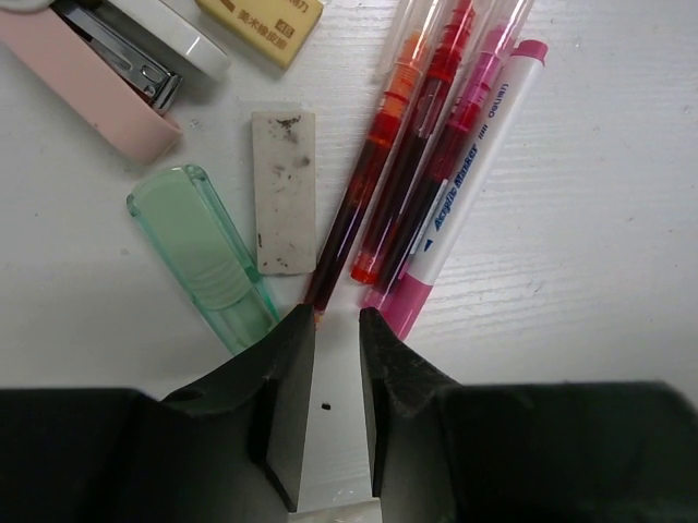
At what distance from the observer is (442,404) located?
3.4cm

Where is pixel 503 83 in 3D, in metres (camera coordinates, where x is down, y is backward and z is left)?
(-0.064, -0.148, -0.053)

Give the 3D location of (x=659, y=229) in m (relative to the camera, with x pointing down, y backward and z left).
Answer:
(-0.016, -0.178, -0.129)

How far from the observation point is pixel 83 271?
0.149 m

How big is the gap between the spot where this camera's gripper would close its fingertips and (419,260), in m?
0.037

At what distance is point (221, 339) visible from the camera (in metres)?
0.154

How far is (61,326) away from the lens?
6.00 inches

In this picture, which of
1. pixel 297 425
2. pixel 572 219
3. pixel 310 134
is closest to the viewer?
pixel 297 425

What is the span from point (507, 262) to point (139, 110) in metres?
0.140

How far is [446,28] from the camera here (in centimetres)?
14.3

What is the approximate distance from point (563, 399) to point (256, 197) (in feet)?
0.403

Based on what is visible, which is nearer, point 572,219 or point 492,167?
point 492,167

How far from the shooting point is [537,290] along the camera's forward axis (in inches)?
6.95

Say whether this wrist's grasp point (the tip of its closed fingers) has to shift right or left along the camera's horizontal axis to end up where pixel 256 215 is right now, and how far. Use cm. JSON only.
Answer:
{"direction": "left", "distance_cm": 2.6}

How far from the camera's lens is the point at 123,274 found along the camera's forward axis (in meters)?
0.151

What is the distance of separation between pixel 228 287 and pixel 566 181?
0.441ft

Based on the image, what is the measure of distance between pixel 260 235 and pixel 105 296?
0.202ft

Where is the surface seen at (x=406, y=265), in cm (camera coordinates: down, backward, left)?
(-0.1, -15.8, -2.0)

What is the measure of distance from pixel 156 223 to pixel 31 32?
58 mm

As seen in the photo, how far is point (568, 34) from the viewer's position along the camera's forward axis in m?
0.152

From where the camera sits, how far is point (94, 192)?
143 millimetres

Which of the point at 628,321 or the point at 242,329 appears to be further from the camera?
the point at 628,321

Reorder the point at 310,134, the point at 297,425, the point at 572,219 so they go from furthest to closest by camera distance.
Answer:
1. the point at 572,219
2. the point at 310,134
3. the point at 297,425

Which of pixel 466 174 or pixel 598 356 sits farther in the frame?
pixel 598 356

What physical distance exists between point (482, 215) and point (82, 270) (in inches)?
5.82

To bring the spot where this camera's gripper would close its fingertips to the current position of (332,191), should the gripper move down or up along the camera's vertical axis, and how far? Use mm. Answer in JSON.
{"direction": "up", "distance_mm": 44}

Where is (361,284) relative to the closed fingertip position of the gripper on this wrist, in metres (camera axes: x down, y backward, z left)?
(-0.010, -0.015, -0.010)
